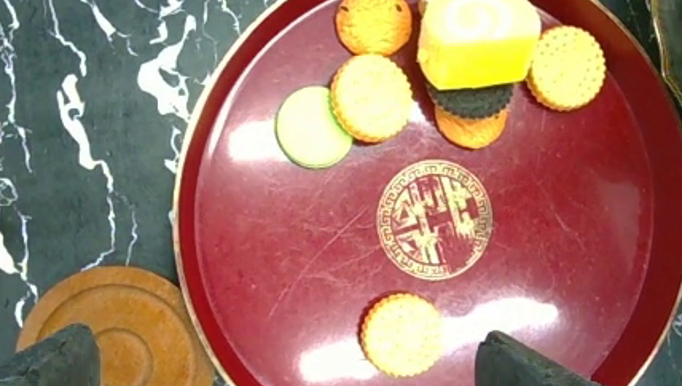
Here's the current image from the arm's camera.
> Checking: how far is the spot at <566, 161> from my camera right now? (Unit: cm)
42.8
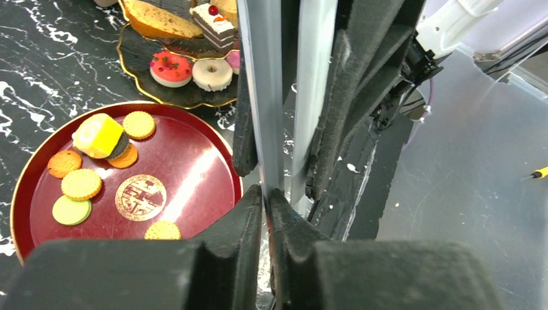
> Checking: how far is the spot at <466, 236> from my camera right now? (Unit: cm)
53.6
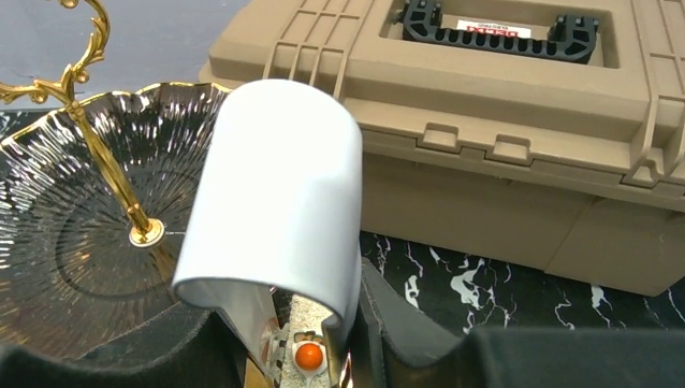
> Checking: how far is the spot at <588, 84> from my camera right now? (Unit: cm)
31.3
